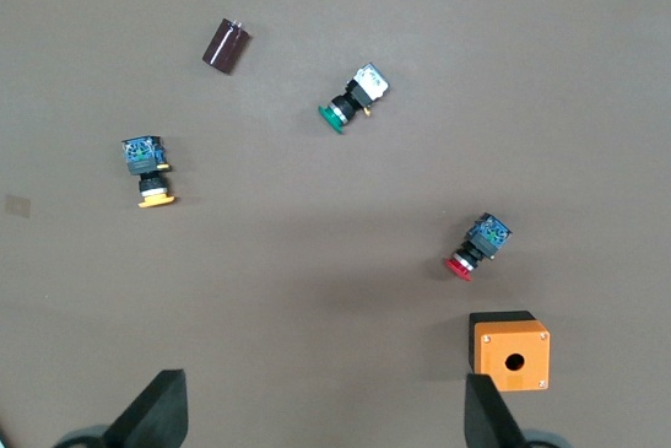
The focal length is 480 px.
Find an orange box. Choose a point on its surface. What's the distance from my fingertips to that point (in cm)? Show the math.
Where the fingertips would meet: pixel (330, 383), depth ≈ 16.4 cm
Orange box: pixel (509, 340), depth ≈ 52.6 cm
Ahead = object depth − fingertip depth = 52.6 − 16.4 = 36.2 cm
Right of the fingertips ≈ 17.6 cm
Down from the fingertips ≈ 8.5 cm
Straight-line distance = √(ahead² + right² + down²) = √(36.2² + 17.6² + 8.5²) = 41.1 cm
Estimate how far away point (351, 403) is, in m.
0.606
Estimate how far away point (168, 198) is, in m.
0.542
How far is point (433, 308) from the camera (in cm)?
58.3
